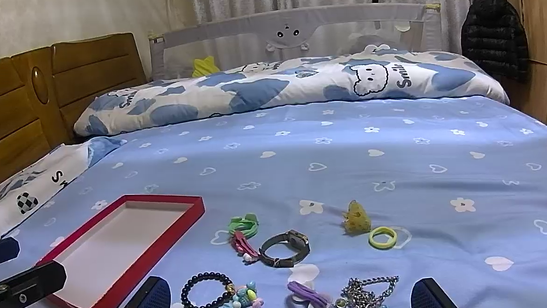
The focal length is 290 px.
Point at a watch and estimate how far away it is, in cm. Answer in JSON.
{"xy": [298, 240], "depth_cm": 37.2}
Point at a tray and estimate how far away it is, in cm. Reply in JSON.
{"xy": [108, 255], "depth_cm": 39.3}
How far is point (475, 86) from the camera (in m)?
1.01
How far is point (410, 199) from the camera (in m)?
0.43
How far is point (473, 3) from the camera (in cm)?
156.6
